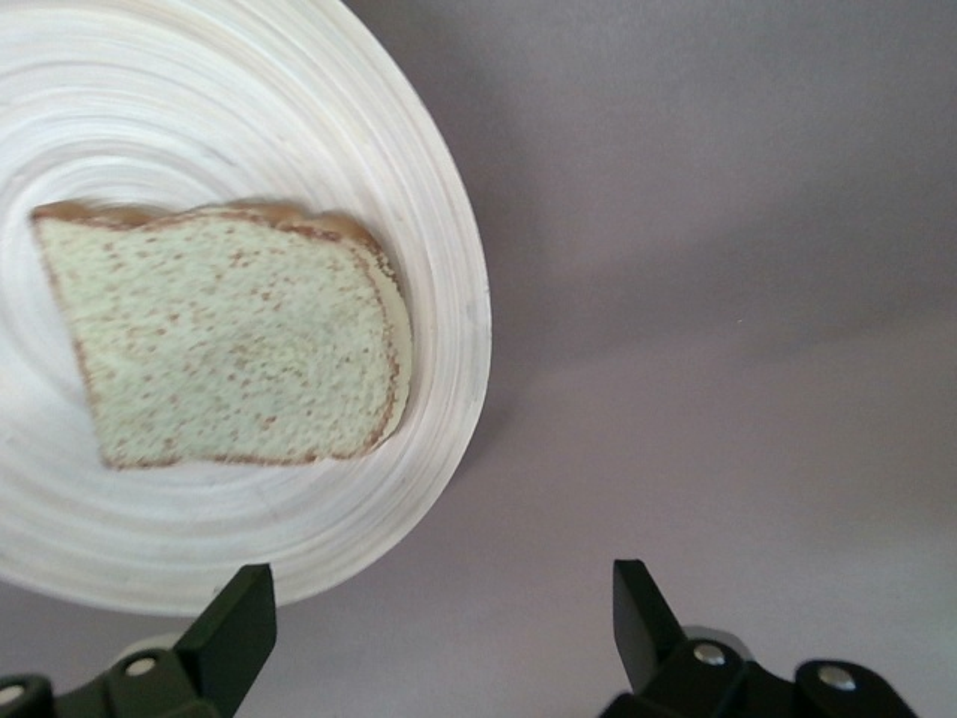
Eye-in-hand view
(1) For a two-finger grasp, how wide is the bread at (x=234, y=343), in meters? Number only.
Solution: 0.142
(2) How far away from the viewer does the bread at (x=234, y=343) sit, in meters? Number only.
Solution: 0.239
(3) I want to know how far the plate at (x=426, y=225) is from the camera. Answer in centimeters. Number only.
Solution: 21.6
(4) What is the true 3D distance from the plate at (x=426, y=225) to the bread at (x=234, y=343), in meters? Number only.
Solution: 0.096
